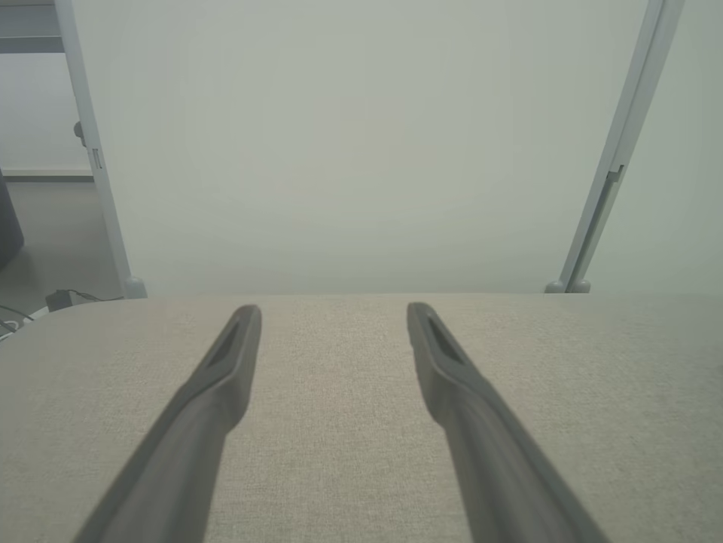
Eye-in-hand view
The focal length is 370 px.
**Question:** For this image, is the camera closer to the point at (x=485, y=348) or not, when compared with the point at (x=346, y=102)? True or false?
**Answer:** True.

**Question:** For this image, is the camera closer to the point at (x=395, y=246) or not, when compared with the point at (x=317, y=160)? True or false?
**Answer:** False.

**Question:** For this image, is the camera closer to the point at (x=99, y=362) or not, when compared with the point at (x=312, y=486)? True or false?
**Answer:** False.

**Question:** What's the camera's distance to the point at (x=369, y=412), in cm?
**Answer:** Approx. 30.5 cm.

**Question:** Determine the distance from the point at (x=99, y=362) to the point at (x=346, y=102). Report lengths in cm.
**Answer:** Approx. 55.1 cm.

